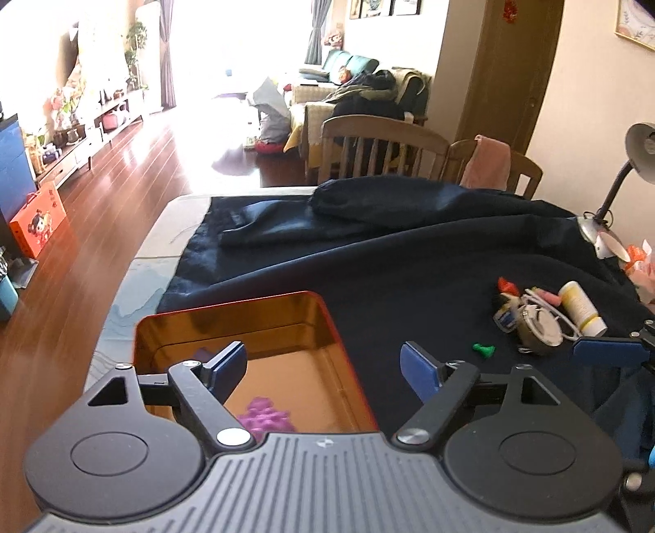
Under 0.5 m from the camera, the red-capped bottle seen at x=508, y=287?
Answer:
Yes
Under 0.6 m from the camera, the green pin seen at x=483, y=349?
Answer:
Yes
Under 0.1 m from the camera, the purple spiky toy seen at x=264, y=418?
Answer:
No
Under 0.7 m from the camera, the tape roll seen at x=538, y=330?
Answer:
Yes
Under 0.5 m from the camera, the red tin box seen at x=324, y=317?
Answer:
Yes
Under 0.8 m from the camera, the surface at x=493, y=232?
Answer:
Yes
